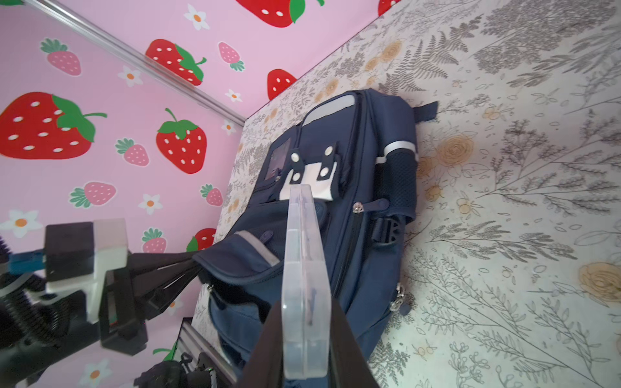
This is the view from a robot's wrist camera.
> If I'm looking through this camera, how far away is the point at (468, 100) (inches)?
10.8 inches from the camera.
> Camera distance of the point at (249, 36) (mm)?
Roughly 598 millimeters from the viewpoint.
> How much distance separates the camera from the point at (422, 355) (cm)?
The depth is 23.0 centimeters.
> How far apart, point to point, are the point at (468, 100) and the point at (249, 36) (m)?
Best guess: 0.565 meters.
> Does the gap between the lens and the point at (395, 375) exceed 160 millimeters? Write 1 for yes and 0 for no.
1
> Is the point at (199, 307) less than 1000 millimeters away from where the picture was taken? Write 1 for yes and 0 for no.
1
